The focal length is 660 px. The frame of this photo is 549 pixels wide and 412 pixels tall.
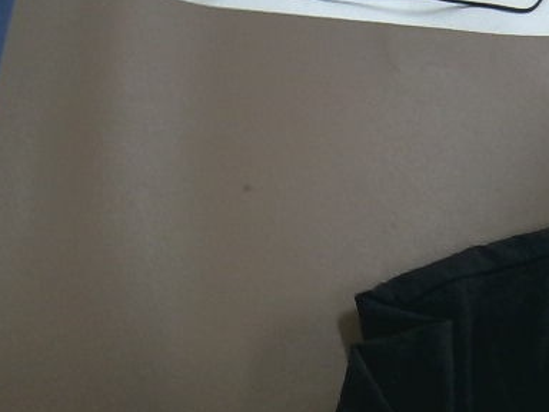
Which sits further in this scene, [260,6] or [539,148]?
[260,6]

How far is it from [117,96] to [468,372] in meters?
0.203

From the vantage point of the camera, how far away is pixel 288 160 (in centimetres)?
32.1

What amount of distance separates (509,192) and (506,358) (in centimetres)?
9.3

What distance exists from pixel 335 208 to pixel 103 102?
4.71 inches

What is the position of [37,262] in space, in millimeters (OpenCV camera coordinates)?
(-95, 23, 277)

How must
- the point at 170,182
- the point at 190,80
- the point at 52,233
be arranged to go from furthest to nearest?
the point at 190,80 → the point at 170,182 → the point at 52,233

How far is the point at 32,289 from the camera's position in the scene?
0.271 m

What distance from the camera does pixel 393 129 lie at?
1.116ft

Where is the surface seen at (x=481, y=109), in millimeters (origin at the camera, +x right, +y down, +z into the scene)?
(112, -53, 356)

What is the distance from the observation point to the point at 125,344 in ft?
0.866

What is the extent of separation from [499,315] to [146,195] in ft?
0.543

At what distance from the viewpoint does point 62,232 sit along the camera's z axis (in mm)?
285

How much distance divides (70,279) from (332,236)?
113 millimetres

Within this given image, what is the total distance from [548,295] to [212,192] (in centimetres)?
16.1

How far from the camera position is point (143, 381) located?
25.8cm

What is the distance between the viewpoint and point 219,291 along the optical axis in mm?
281

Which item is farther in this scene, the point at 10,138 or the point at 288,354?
the point at 10,138

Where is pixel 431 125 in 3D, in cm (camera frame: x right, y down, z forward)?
(8.2, -4.3, 34.6)

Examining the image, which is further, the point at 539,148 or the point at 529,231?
the point at 539,148

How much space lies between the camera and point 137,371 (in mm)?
259

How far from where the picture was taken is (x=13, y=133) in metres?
0.307

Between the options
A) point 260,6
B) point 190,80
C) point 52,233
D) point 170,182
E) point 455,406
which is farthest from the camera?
point 260,6
